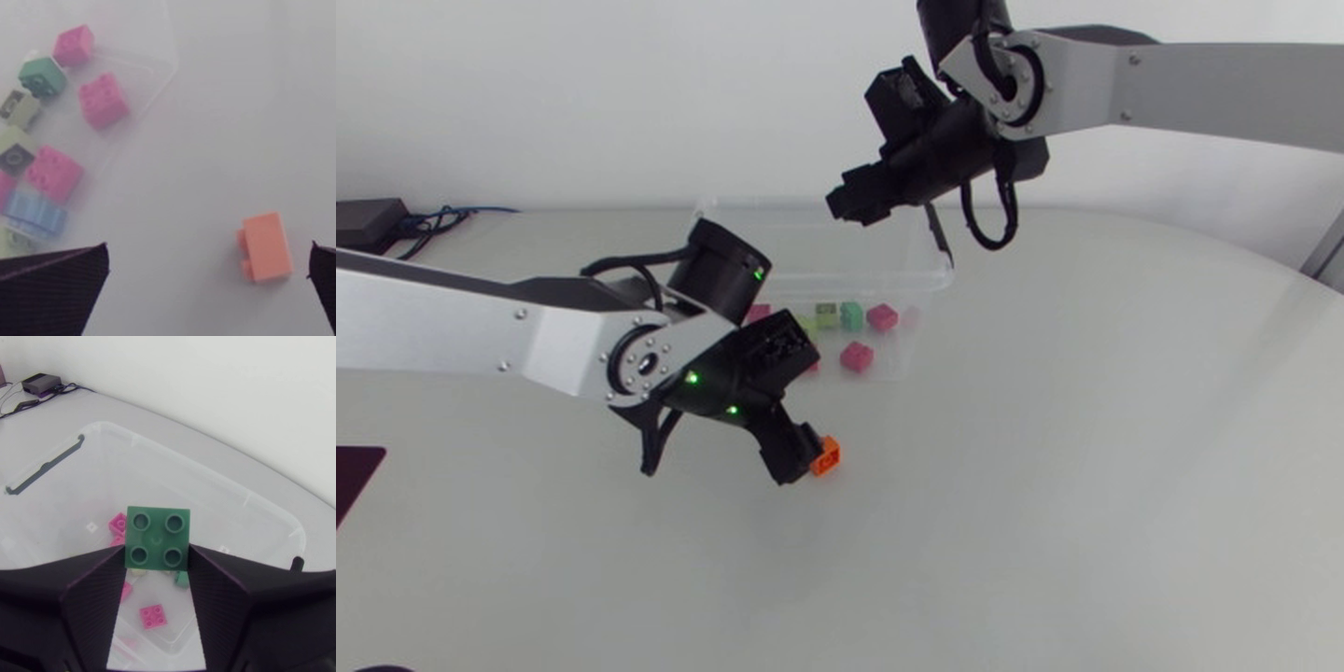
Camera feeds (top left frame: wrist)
To pick up the orange brick at (264, 247), how wide is it across? No need to be exact. Answer: About 2 centimeters
So how long's the orange brick at (264, 247)? No need to be exact. Answer: About 3 centimeters
Quick one: depth of the orange brick at (264, 247)? No need to be exact. Answer: About 15 centimeters
